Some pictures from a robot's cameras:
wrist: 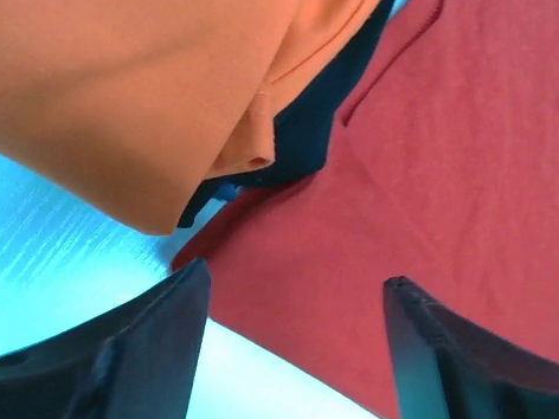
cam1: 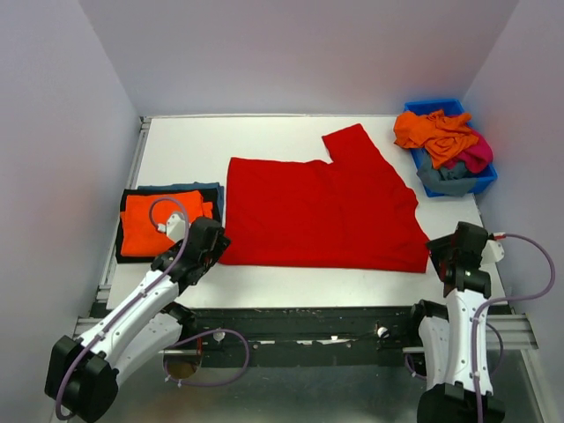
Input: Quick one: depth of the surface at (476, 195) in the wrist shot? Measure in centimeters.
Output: 26.1
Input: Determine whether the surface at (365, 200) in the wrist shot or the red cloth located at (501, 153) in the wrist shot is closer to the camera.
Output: surface at (365, 200) in the wrist shot
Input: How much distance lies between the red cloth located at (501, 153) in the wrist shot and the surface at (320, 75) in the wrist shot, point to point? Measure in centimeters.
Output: 15.5
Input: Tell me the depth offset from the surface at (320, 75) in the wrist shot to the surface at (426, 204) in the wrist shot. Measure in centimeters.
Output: 8.5
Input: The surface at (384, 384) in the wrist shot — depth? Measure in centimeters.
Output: 25.7
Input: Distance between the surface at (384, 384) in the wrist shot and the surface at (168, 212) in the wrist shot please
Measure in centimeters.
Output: 18.1
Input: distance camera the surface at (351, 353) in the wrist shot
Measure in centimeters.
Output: 24.1
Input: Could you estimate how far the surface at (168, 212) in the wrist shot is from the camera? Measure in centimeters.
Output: 13.6
